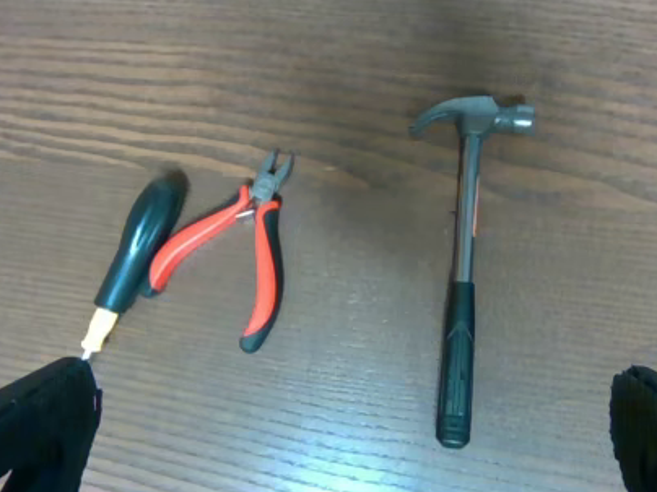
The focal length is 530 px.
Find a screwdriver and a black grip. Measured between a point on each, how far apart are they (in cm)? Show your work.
Screwdriver: at (152, 220), depth ≈ 28.7 cm
Black grip: at (459, 325), depth ≈ 27.1 cm
Offset in the image plane ≈ 17.2 cm
Depth offset = 28.7 - 27.1 = 1.6 cm
Total distance = sqrt(offset in the image plane^2 + depth offset^2) = sqrt(17.2^2 + 1.6^2) = 17.3 cm
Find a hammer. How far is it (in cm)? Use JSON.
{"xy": [480, 117], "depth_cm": 29.0}
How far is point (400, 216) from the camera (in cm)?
29.4
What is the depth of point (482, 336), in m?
0.278
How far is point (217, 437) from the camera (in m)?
0.279
